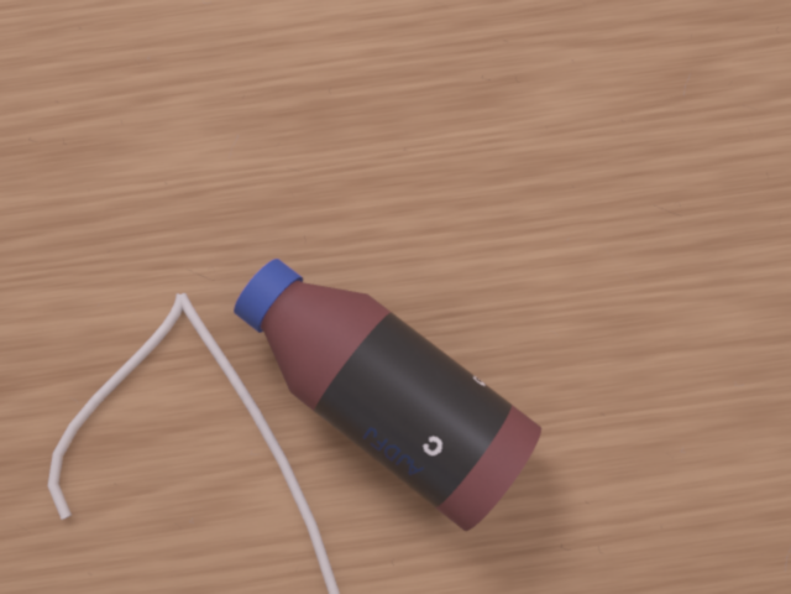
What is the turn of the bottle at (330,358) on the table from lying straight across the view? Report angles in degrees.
38 degrees
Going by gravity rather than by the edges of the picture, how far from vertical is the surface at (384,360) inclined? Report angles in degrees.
73 degrees
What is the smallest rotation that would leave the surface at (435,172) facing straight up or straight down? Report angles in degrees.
0 degrees
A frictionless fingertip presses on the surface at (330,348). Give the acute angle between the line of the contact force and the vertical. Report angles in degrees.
3 degrees
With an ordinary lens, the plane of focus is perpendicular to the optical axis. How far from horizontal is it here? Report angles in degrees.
9 degrees
